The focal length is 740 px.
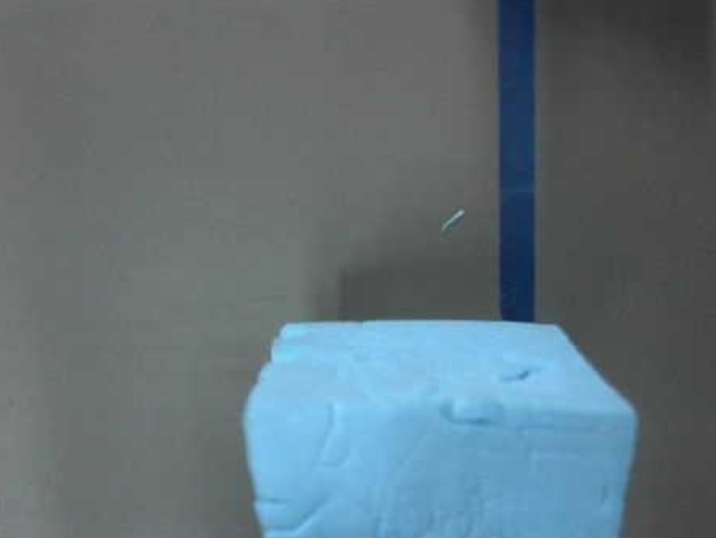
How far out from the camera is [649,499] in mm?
212

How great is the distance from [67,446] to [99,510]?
21 mm

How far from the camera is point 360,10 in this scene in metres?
0.202

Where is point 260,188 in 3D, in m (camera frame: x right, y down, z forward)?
(-0.027, -0.022, 0.208)

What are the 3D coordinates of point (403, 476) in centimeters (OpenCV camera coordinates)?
(0.7, 3.2, 11.4)

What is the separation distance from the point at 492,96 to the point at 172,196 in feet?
0.306

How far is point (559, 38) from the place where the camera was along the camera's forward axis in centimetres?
20.1

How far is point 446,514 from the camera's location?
0.114m

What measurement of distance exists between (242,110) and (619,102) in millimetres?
104

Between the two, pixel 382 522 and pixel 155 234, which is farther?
pixel 155 234

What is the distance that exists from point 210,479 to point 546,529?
0.126m

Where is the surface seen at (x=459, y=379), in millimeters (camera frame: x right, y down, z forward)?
(17, 19, 123)

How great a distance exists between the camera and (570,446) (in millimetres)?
112

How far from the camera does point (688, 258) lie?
20.6 cm

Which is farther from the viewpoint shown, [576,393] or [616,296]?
[616,296]

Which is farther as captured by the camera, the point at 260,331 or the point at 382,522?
the point at 260,331

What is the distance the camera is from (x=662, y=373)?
0.209 meters

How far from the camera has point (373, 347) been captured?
0.143 m

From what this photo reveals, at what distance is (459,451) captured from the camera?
4.44 inches

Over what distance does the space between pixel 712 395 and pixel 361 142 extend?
0.403 ft

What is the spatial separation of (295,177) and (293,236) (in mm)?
16
